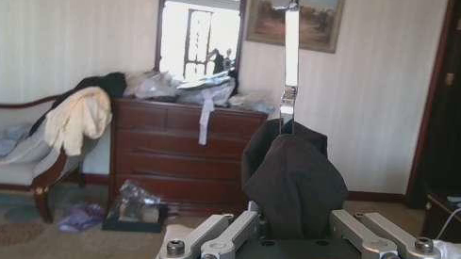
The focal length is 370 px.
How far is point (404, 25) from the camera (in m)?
3.399
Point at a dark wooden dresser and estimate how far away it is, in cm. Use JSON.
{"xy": [186, 155], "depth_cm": 288.1}
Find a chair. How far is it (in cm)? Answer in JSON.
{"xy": [2, 172], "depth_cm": 246.8}
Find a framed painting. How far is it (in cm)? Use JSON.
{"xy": [311, 9], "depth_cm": 324.5}
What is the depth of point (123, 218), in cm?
266.0
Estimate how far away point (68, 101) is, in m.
2.467
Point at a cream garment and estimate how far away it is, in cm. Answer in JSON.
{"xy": [78, 121], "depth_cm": 243.4}
